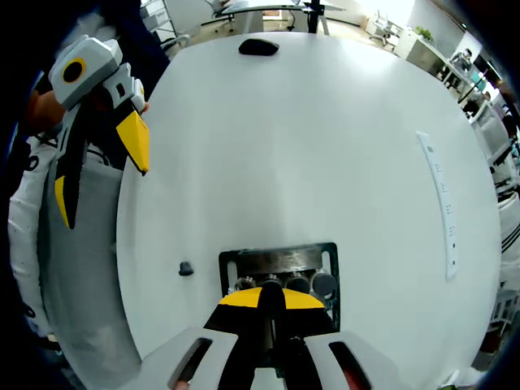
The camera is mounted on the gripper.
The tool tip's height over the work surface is 7 cm.
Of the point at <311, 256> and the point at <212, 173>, the point at <311, 256> is higher.
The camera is 20 cm above the work surface.
